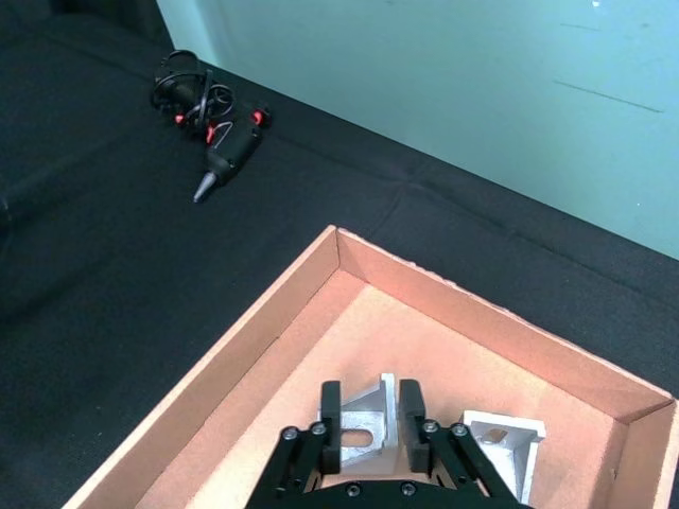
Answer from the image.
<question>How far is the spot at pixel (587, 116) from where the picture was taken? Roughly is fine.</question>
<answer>It's about 516 mm away.</answer>
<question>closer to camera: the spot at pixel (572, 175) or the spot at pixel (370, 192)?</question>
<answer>Pretty sure it's the spot at pixel (370, 192).</answer>
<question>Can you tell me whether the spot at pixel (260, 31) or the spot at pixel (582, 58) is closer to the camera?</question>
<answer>The spot at pixel (582, 58) is nearer.</answer>
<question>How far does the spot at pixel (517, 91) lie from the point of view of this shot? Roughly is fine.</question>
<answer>Estimated at 551 mm.</answer>
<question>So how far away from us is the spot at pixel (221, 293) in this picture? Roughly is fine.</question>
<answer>It's 284 mm away.</answer>
